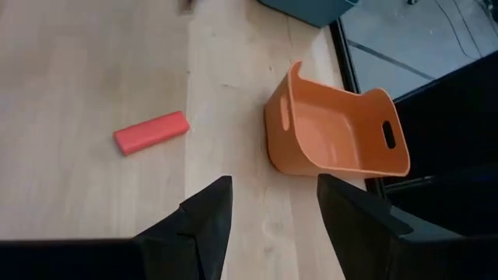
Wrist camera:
do i go right to grab the orange bin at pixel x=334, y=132? (yes/no)

Yes.

remaining fingertip advance to the orange bin?

Estimated 30.2 centimeters.

The red block within 8 centimeters of the fingers' ends? (yes/no)

No.

